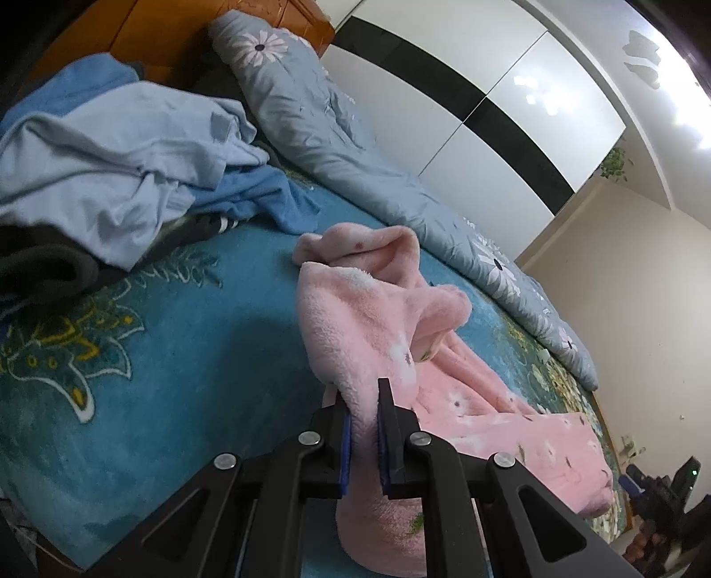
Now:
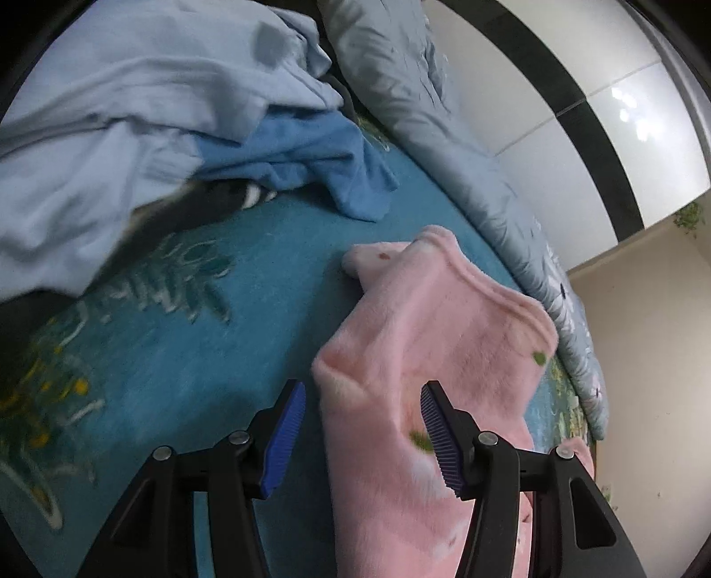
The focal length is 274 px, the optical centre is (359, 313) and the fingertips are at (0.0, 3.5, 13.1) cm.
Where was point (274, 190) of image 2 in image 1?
[237, 220]
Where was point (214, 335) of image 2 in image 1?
[214, 293]
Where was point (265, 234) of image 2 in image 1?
[235, 245]
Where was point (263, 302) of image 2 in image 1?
[241, 277]
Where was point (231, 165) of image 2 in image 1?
[210, 202]
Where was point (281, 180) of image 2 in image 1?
[240, 212]
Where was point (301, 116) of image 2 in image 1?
[245, 170]
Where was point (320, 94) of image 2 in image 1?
[254, 155]
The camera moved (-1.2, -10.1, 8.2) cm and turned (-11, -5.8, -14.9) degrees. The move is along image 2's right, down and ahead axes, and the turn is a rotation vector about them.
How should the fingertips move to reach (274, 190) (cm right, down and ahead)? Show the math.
Same point in image 1: (237, 220)
Lens distortion: too large to triangulate
Depth ≈ 19.0 cm
Right of the camera ≈ -6.6 cm
Down from the camera ≈ -9.6 cm
From the fingertips = (right, down, depth) − fingertips = (-6.6, -9.6, 19.0) − (0.0, 3.5, 13.1) = (-6.6, -13.1, 5.9) cm
Would closing now pinch that exact spot? no
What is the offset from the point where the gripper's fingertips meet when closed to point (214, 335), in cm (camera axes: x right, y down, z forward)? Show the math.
Same point in image 1: (214, 293)
Lens distortion: too large to triangulate
Depth ≈ 13.6 cm
Right of the camera ≈ -8.0 cm
Down from the camera ≈ 1.2 cm
From the fingertips = (right, down, depth) − fingertips = (-8.0, 1.2, 13.6) − (0.0, 3.5, 13.1) = (-8.0, -2.3, 0.5) cm
Would closing now pinch that exact spot? no
